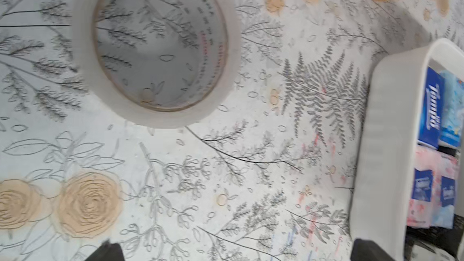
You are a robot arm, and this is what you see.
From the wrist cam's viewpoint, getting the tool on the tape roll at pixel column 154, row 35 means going up.
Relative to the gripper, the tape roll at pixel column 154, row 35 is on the left.
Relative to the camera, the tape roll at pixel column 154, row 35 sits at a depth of 196 millimetres.
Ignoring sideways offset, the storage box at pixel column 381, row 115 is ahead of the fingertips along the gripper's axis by 195 millimetres.
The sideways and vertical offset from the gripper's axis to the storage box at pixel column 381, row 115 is 162 millimetres to the right and 61 millimetres down.
